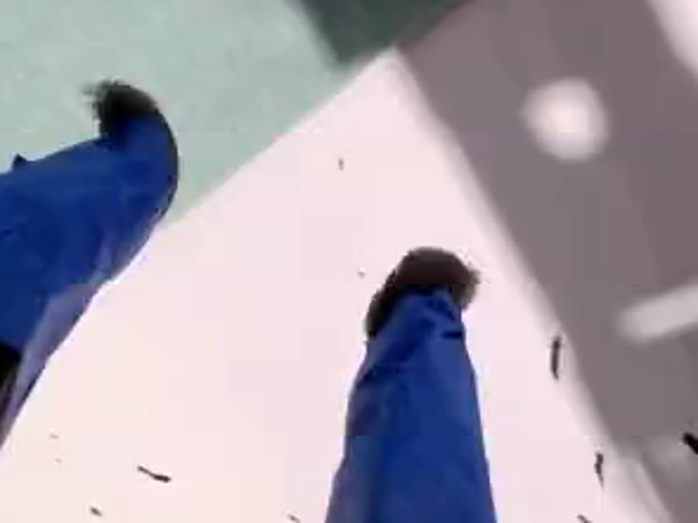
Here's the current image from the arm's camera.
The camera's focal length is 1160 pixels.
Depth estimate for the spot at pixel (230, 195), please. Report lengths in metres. roughly 0.255m
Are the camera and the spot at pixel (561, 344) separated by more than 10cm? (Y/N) Y
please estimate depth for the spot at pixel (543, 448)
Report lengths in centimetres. roughly 25.3cm
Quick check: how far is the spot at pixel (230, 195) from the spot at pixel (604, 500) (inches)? roughly 4.2in
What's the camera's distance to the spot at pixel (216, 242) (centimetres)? roughly 26.4cm
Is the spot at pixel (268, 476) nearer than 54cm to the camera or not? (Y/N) Y
